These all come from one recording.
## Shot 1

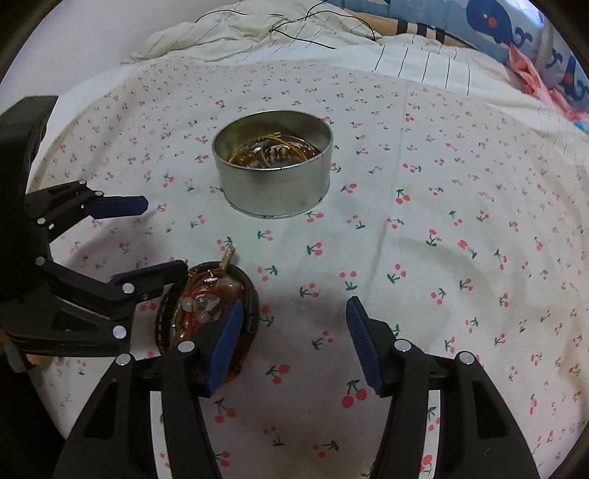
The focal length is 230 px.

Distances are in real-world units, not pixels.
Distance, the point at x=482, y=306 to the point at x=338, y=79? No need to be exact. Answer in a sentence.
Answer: They're about 38 cm apart.
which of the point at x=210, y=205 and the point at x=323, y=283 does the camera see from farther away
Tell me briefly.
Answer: Looks like the point at x=210, y=205.
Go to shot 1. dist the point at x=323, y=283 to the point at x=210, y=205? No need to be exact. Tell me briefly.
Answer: Straight line: 12 cm.
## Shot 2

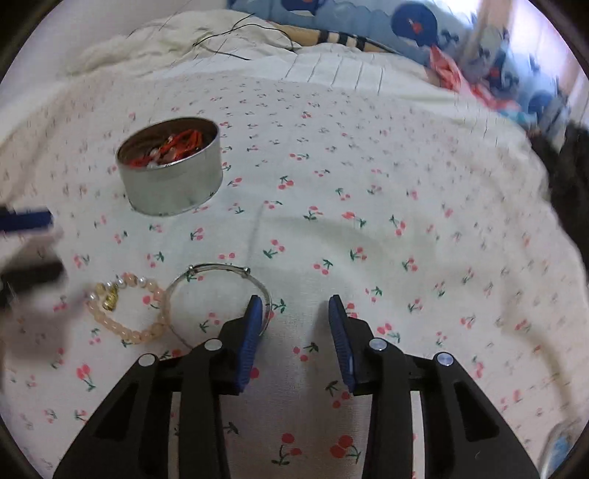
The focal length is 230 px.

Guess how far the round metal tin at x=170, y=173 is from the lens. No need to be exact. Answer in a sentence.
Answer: The depth is 14 cm.
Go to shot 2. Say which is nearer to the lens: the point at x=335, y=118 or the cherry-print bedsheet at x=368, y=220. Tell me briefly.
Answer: the cherry-print bedsheet at x=368, y=220
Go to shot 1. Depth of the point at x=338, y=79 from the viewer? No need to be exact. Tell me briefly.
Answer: Approximately 30 cm.
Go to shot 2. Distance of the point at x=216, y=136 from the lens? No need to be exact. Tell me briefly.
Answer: 16 cm from the camera.
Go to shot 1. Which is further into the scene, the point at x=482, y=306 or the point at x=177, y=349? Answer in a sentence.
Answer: The point at x=482, y=306 lies farther out.
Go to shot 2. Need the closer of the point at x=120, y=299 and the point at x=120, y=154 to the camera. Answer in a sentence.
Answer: Pretty sure it's the point at x=120, y=299.
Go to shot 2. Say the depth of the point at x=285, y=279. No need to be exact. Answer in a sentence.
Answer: Its depth is about 14 cm.
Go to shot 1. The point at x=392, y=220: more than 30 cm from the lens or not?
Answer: no
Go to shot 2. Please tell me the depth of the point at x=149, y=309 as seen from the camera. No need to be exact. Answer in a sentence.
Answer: It's roughly 12 cm from the lens.
